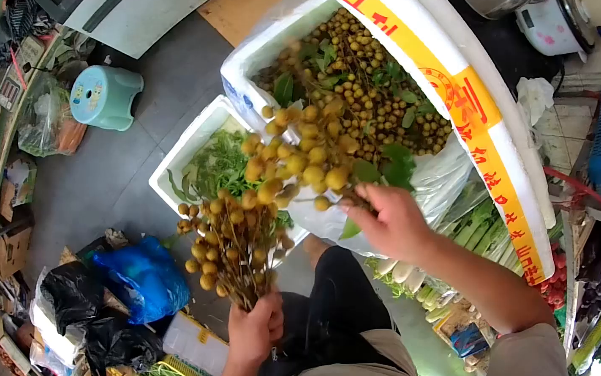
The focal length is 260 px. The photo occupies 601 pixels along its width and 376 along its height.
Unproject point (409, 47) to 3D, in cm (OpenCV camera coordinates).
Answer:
(8.6, -11.5, 17.5)

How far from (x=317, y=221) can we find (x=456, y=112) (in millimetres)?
442

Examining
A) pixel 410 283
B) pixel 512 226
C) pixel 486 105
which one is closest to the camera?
pixel 486 105

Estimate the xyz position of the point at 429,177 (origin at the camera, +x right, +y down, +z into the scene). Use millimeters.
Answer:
(304, -25, 560)

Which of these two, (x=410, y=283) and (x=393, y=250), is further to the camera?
(x=410, y=283)

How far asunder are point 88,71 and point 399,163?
1367mm

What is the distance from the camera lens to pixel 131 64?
1.030 meters

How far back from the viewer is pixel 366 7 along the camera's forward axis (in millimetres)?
167

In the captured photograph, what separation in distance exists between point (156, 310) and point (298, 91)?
3.511ft

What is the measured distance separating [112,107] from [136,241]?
74.7 centimetres

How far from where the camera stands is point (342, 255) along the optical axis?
2.413ft

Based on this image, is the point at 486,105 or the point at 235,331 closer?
the point at 486,105

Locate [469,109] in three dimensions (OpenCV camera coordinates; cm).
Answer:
(14.5, -6.9, 18.2)

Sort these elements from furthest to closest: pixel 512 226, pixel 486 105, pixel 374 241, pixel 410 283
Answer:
pixel 410 283
pixel 374 241
pixel 512 226
pixel 486 105

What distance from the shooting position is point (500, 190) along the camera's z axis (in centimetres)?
20.8

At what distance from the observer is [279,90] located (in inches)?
25.52

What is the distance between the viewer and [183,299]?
3.983 ft

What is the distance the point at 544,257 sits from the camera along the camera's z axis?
219mm

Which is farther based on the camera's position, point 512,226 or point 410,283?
point 410,283

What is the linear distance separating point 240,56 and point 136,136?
0.992 meters

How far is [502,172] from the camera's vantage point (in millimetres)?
198

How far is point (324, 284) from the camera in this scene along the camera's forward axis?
27.14 inches

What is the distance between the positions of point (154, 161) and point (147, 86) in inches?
15.71
